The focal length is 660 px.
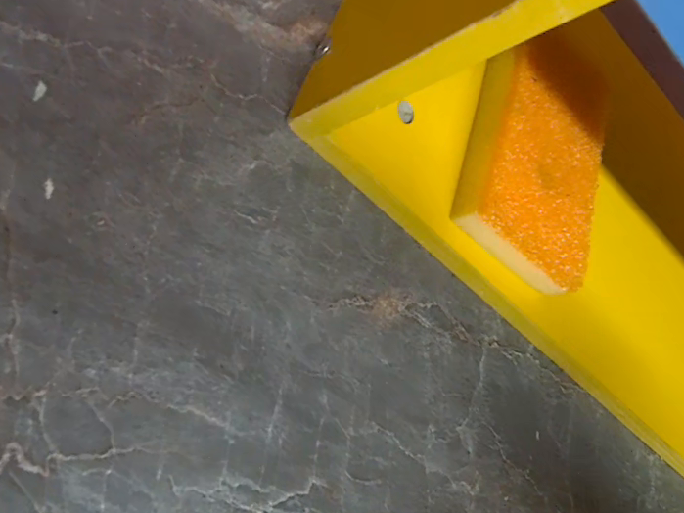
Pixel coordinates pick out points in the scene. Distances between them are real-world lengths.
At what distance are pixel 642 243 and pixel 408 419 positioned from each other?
198mm

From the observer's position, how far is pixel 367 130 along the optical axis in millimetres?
269

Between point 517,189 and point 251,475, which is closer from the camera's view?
point 251,475

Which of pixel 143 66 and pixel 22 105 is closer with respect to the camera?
pixel 22 105

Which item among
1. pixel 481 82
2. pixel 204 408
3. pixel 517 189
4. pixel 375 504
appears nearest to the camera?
pixel 204 408

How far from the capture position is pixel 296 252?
254 mm

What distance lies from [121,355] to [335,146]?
110 mm

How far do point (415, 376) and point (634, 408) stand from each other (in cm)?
14.8

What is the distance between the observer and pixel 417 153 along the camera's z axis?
0.939 ft

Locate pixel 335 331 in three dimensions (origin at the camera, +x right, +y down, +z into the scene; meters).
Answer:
(-0.004, 0.026, 0.261)

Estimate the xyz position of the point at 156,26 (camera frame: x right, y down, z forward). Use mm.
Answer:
(-67, -77, 226)

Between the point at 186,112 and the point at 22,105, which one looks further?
the point at 186,112

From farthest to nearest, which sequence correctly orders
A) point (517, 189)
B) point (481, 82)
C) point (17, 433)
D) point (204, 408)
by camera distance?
1. point (481, 82)
2. point (517, 189)
3. point (204, 408)
4. point (17, 433)

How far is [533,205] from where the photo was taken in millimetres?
301

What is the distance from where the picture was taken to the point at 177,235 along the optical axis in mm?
222

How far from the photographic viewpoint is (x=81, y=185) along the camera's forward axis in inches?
7.97

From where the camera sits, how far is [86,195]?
203mm

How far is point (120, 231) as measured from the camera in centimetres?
20.9

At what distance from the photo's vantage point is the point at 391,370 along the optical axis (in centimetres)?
27.8

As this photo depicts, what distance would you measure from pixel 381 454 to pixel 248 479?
0.200 ft

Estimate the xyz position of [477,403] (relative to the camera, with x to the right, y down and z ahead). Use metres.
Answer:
(0.058, 0.060, 0.307)

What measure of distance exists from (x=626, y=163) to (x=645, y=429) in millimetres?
138

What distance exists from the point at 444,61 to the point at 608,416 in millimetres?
241
